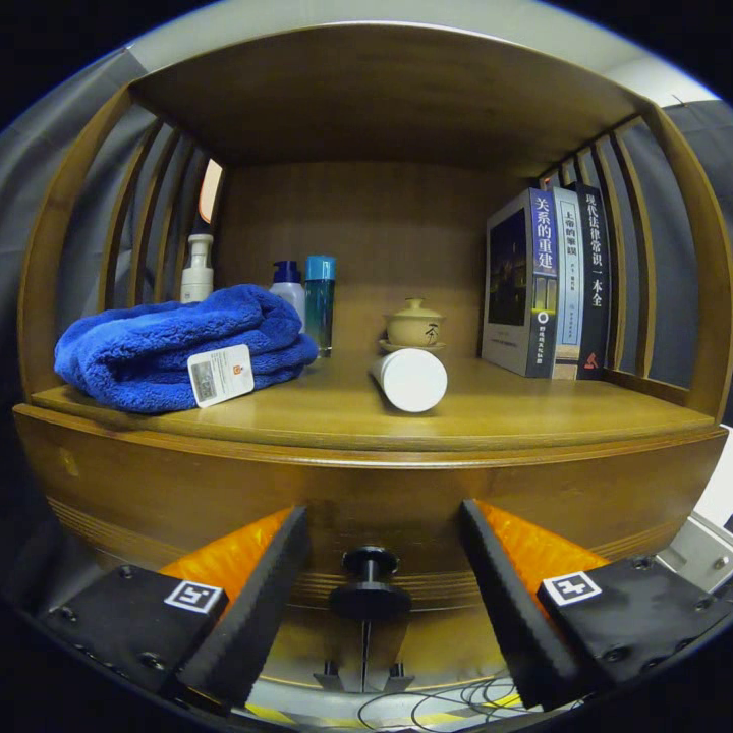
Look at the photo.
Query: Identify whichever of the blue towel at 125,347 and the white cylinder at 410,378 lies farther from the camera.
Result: The white cylinder
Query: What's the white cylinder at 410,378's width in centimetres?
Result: Around 3.8 centimeters
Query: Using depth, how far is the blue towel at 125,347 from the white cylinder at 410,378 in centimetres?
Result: Around 15.7 centimeters
